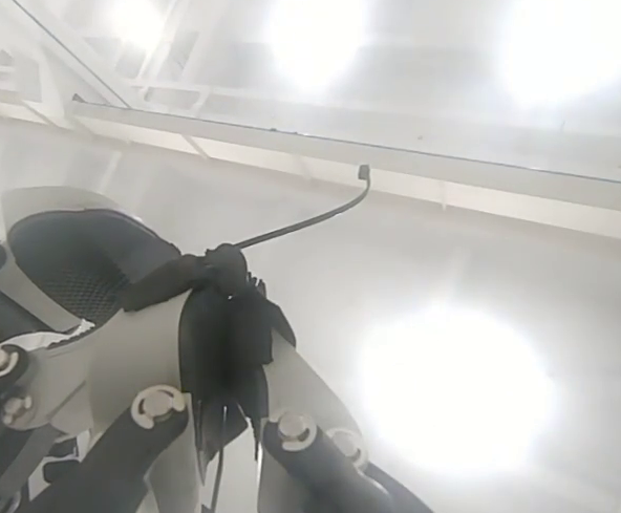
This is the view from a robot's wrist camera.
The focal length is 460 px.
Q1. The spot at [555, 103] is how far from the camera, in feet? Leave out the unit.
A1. 8.5

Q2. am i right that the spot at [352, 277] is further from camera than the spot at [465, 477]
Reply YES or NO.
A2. YES

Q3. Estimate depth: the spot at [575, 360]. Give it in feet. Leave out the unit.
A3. 7.4

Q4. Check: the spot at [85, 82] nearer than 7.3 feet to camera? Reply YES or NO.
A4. NO

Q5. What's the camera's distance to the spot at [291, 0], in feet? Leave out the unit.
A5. 11.3

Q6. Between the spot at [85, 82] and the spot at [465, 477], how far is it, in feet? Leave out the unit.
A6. 10.8

